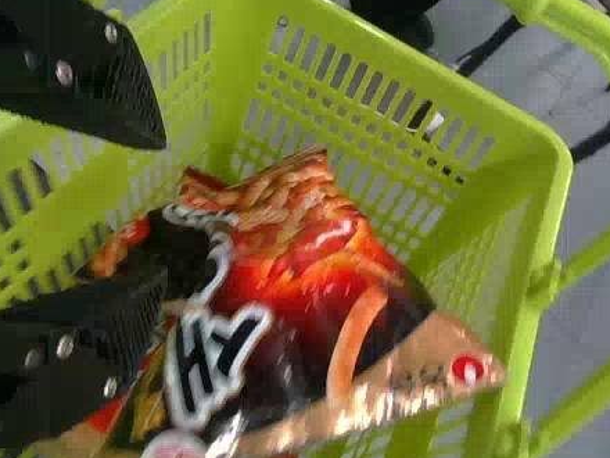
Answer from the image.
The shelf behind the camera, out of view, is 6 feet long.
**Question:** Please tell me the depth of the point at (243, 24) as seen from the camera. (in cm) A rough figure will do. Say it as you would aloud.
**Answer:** Thirty-nine centimetres.

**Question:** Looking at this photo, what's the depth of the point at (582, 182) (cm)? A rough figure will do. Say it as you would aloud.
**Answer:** One hundred seventy centimetres.

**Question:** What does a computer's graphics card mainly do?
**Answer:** A graphics card mainly processes and renders the images shown on a display.

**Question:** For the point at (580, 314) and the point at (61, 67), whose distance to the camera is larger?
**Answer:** The point at (580, 314).

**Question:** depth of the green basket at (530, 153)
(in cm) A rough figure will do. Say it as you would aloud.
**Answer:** Thirty-five centimetres.

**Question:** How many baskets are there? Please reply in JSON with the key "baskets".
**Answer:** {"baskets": 1}

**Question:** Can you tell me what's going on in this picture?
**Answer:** A shiny snack bag is in or just above a bright green plastic basket, with two dark gripper fingers reaching in from the left.

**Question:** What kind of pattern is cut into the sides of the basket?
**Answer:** Rows of slots and small holes

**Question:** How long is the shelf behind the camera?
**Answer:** The shelf behind the camera is 6 feet long.

